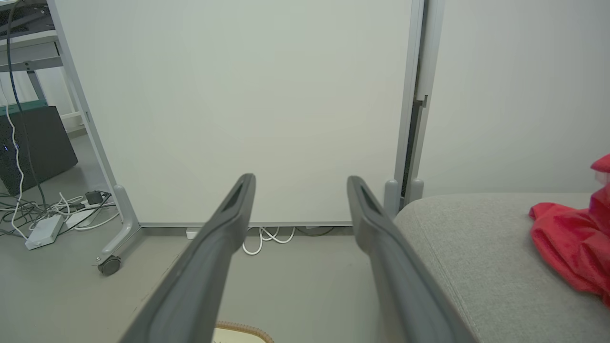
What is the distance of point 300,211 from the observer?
81.9 cm

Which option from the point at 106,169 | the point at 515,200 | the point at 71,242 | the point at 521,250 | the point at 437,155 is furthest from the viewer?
the point at 71,242

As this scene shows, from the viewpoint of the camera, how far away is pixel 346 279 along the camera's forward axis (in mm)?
697

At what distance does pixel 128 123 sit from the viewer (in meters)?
0.72

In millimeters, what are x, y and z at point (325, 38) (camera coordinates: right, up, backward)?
(61, 341, -593)

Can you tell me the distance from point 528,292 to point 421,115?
521 millimetres

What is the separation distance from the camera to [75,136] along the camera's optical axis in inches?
100.71

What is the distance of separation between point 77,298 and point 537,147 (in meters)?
1.48

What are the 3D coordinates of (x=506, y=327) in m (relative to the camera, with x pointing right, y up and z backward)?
(0.204, -0.156, -0.216)

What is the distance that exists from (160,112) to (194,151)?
6.03 inches

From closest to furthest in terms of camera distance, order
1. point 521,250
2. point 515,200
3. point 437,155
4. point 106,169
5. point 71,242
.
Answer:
point 521,250 < point 515,200 < point 437,155 < point 106,169 < point 71,242

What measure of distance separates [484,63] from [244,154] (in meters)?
0.72

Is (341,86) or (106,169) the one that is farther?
(106,169)

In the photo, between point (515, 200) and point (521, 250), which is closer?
point (521, 250)

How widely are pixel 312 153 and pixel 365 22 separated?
37.6 centimetres

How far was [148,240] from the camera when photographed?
36.07 inches

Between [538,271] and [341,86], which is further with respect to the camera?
[341,86]

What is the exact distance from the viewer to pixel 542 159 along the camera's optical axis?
2.220 ft

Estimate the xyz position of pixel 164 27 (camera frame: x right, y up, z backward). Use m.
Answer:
(-0.369, 0.384, -0.606)

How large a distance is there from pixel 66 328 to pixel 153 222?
38.3cm

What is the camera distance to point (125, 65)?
25.72 inches

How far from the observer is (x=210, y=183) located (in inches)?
31.30

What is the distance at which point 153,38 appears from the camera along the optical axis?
24.39 inches
